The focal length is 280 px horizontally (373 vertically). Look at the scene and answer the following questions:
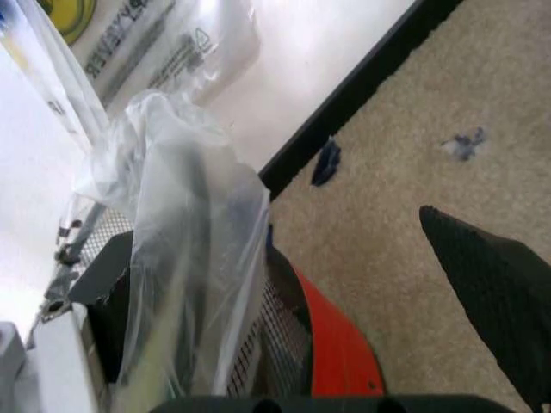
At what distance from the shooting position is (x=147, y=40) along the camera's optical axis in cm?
33.7

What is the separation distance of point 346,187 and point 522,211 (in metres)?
0.202

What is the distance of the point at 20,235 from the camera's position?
1.461ft

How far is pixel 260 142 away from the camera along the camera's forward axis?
0.447 metres

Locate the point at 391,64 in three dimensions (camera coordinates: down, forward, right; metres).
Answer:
(-0.161, 0.417, 0.177)

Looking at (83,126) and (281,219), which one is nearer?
(83,126)

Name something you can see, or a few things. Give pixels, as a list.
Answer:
- bag film [185, 215]
- mesh [275, 335]

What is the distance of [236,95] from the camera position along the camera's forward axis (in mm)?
398

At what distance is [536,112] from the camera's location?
0.282 m

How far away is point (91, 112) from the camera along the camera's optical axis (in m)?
0.270

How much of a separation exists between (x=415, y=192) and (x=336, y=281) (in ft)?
0.426

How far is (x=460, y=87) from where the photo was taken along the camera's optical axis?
1.134ft

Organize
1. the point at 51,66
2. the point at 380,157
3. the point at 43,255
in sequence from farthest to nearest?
the point at 43,255 > the point at 380,157 > the point at 51,66

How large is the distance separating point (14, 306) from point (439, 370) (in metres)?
0.693

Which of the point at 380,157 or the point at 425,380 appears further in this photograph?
the point at 380,157

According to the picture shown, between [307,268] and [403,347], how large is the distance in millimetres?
153

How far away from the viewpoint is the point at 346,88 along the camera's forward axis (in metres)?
0.421

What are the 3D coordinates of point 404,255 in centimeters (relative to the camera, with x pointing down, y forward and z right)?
(4.1, 32.4, 15.2)
